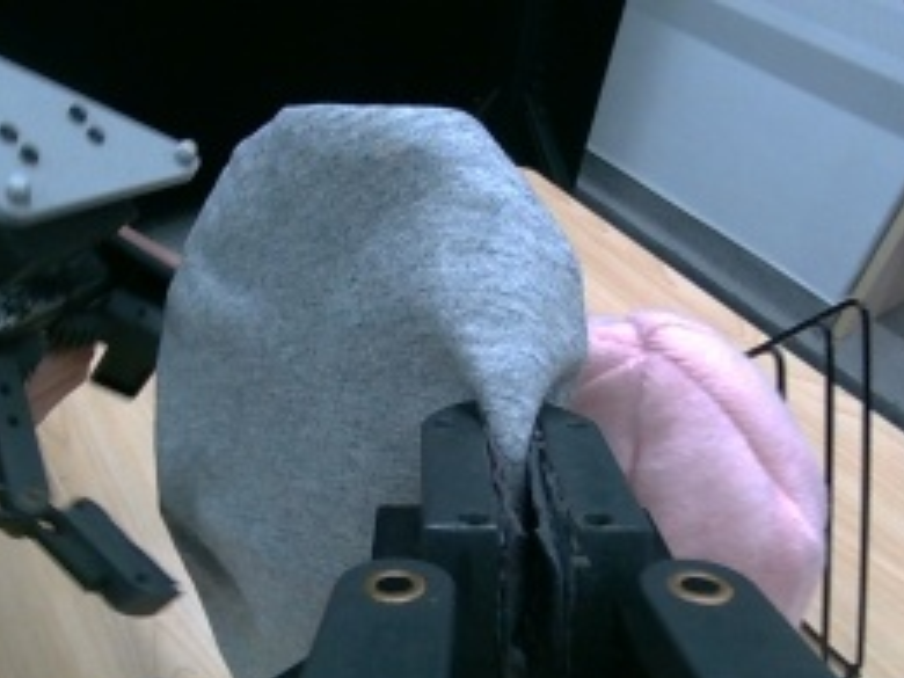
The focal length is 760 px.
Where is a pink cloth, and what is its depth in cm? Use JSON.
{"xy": [683, 408], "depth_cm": 23.4}
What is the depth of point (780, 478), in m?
0.24
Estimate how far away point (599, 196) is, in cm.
183.3
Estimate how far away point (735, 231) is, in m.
1.62
